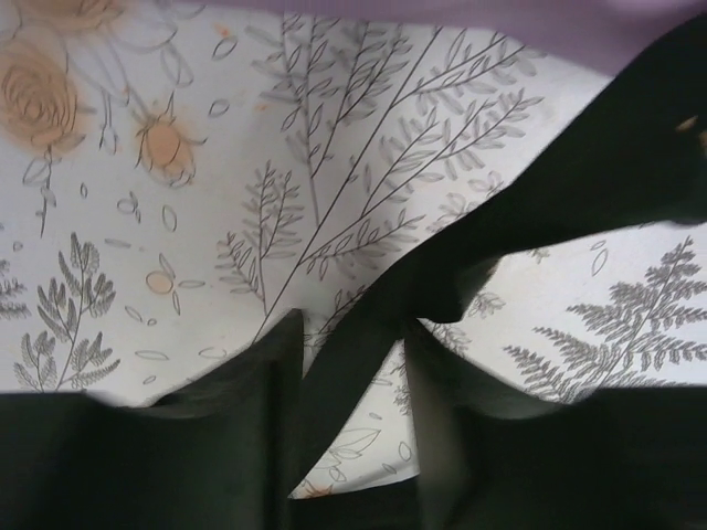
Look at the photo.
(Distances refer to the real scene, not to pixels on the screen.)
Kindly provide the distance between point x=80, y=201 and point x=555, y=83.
around 14.4cm

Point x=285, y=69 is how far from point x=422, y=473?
around 11.0cm

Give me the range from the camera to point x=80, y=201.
around 13.7cm

